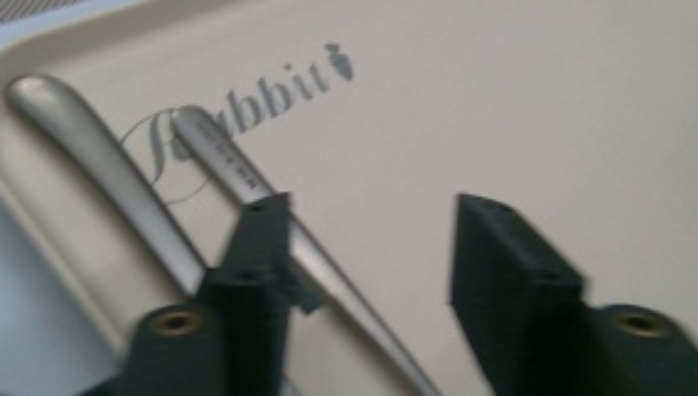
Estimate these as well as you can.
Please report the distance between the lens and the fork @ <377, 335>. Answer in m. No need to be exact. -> 0.15 meters
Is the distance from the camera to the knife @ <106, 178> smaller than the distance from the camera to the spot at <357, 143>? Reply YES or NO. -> YES
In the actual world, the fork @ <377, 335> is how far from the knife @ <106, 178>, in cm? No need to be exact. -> 9 centimeters
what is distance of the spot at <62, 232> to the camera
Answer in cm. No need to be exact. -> 13 centimeters
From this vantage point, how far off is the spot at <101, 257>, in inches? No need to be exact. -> 5 inches
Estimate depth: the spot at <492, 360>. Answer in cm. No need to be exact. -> 9 centimeters
